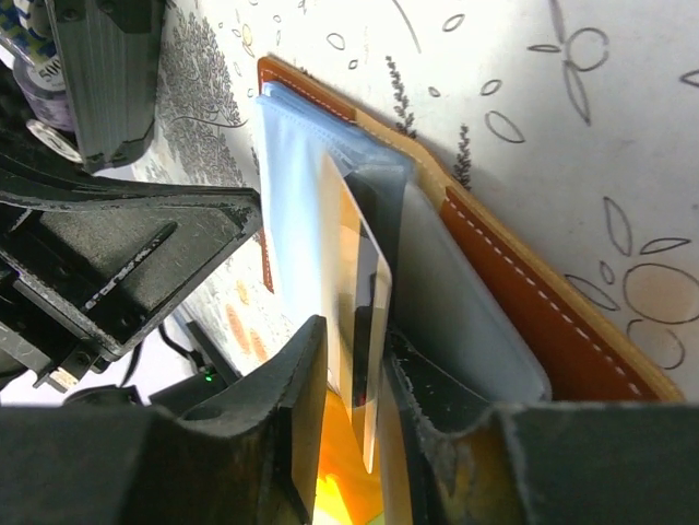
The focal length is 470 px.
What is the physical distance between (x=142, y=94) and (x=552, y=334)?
0.282 metres

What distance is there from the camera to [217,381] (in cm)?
40.7

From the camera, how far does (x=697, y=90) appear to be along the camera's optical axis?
0.211 feet

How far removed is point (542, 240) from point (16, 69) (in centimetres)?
31.4

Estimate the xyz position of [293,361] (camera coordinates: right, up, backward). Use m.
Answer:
(-0.012, -0.021, -0.102)

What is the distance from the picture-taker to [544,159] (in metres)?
0.088

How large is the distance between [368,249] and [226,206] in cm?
8.8

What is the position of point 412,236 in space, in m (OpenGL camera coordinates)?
(0.015, 0.006, -0.116)

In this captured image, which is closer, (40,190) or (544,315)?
(544,315)

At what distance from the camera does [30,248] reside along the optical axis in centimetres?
17.9

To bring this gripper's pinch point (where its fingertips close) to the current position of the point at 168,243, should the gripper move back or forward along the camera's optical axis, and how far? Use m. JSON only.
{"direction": "forward", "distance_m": 0.040}

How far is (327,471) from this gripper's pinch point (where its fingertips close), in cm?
5.6

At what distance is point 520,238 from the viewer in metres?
0.098

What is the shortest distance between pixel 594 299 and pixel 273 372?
0.064m

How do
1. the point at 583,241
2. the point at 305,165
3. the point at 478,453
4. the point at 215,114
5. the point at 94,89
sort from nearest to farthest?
1. the point at 478,453
2. the point at 583,241
3. the point at 305,165
4. the point at 215,114
5. the point at 94,89

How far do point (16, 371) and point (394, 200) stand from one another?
0.193 meters

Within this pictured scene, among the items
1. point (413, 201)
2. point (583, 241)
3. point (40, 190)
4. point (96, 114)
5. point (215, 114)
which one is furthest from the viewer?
point (96, 114)

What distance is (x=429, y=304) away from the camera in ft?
0.387

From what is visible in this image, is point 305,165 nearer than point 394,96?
No

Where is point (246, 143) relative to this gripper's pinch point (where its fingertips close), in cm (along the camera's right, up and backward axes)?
(-4.5, 7.2, -5.8)

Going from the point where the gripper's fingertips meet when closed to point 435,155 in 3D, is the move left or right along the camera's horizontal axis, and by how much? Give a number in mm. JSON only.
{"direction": "right", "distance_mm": 20}

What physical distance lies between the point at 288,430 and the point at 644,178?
2.71 inches

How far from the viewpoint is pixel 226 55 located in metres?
0.193

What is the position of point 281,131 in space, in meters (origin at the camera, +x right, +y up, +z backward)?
(-0.021, 0.041, -0.148)

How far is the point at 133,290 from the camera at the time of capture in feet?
0.637

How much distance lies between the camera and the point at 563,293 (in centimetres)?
9.1
